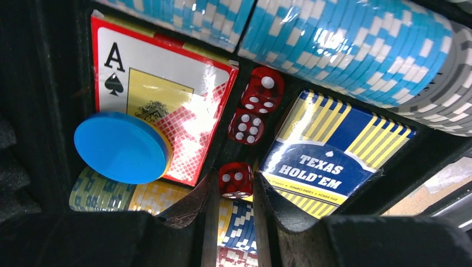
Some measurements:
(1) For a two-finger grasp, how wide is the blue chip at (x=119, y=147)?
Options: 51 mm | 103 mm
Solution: 51 mm
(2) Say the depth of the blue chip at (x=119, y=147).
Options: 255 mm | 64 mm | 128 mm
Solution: 128 mm
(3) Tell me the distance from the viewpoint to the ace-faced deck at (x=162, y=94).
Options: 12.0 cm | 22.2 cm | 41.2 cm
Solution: 12.0 cm
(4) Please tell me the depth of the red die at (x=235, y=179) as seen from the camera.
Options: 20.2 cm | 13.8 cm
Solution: 13.8 cm
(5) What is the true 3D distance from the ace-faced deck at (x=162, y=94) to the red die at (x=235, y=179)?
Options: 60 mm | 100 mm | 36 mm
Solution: 60 mm
